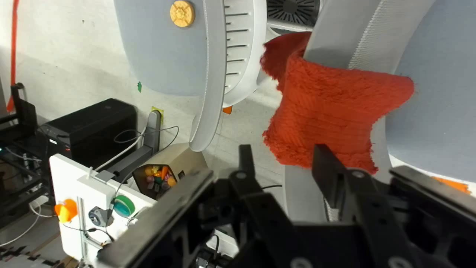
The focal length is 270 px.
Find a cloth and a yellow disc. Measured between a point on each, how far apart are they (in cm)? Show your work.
Cloth: pixel (336, 101), depth ~ 24.4 cm
Yellow disc: pixel (182, 12), depth ~ 79.2 cm
Gap across the image ~ 40.7 cm
Depth gap = 79.2 - 24.4 = 54.8 cm
Distance = sqrt(gap across the image**2 + depth gap**2) = sqrt(40.7**2 + 54.8**2) = 68.3 cm
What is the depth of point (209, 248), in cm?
86.5
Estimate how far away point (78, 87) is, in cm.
176.3
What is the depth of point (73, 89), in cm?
178.7
